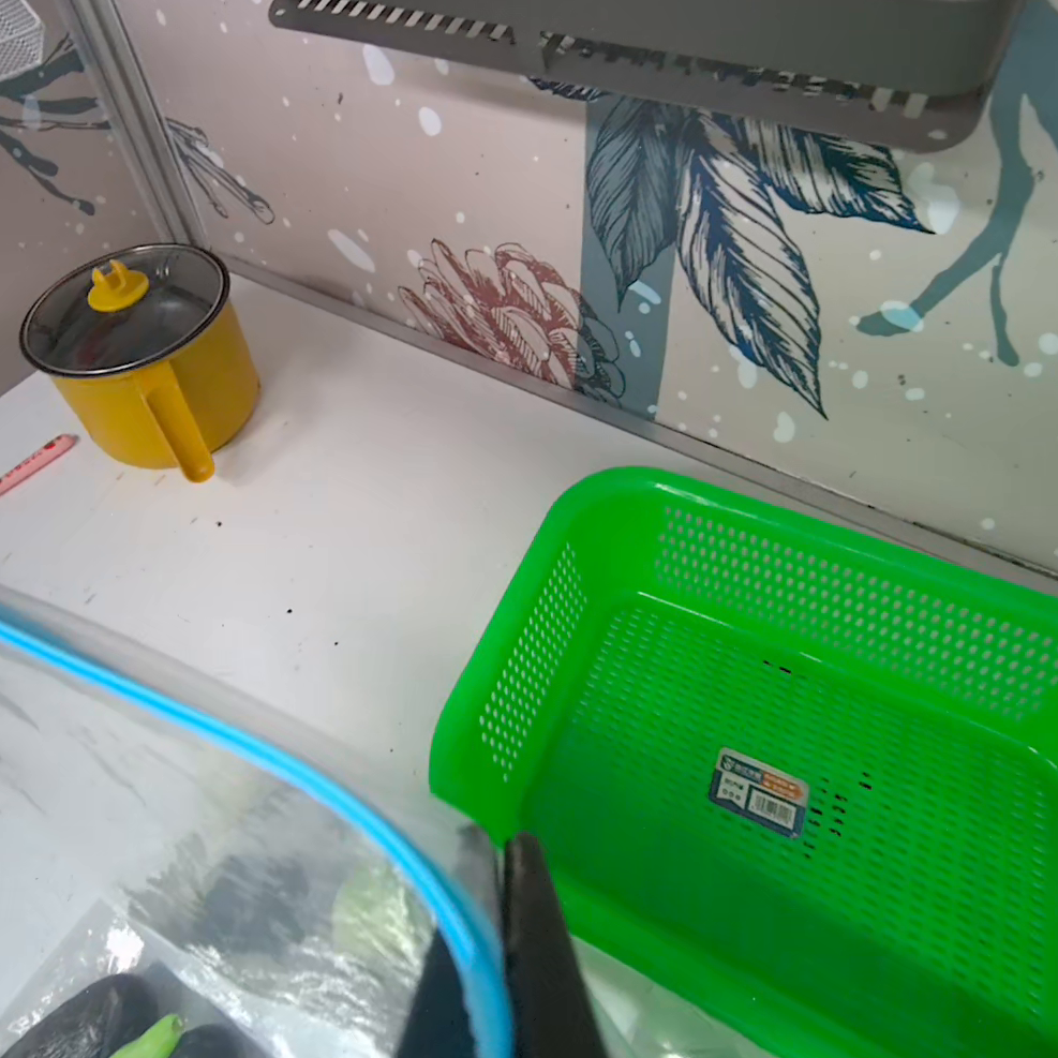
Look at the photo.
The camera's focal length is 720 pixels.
Which is it in the photo: is the green plastic basket @ (988, 929) to the left or to the right of the yellow pot @ (137, 344)?
a. right b. left
=> a
Is the yellow pot @ (137, 344) too wide for a 9 centimeters grip?
a. Yes b. No
=> a
which way does the yellow pot @ (137, 344) move in the image to get to the green plastic basket @ (988, 929), up or down?
a. up b. down
=> b
The yellow pot @ (137, 344) stays put while the green plastic basket @ (988, 929) is moved to it. Is that move closer to the camera or farther from the camera?
a. closer b. farther
=> b
